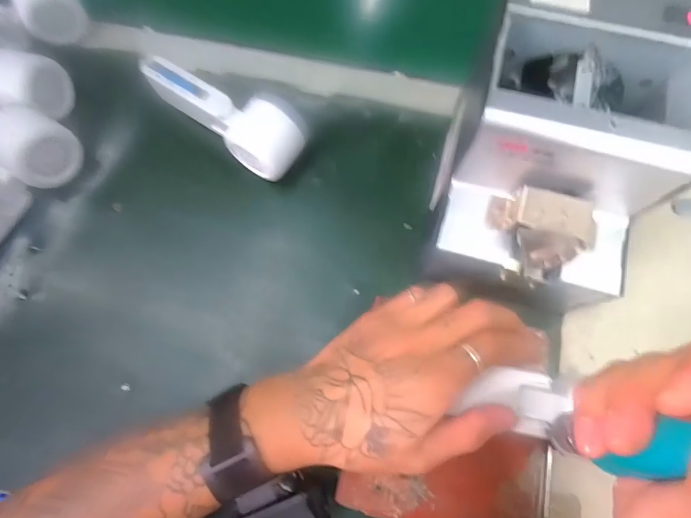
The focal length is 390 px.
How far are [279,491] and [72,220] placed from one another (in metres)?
0.295

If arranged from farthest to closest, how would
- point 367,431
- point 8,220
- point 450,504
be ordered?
point 8,220, point 450,504, point 367,431

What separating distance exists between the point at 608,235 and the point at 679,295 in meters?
0.138

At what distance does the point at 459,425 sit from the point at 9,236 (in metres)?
0.395

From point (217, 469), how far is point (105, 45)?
42.4 cm

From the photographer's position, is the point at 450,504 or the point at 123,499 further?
the point at 450,504

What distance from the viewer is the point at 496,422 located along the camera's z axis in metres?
0.241

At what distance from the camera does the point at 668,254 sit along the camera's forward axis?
35.1 centimetres

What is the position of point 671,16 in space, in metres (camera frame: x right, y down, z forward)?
(0.194, -0.144, 0.238)

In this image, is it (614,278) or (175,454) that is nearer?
(175,454)

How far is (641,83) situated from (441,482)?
0.299 meters

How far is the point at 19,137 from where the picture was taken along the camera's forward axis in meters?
0.307

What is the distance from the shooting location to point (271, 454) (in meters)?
0.231

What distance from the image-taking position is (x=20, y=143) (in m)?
0.309

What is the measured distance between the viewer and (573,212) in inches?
9.85

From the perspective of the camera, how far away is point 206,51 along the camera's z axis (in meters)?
0.439

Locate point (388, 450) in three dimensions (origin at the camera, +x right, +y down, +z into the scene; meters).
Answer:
(0.024, 0.109, 0.225)

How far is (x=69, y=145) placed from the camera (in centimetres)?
33.9

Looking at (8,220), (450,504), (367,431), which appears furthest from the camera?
(8,220)

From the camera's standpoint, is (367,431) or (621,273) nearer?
(367,431)

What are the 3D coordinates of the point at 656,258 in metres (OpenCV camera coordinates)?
(0.273, 0.000, 0.351)

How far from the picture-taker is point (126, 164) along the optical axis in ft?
1.179
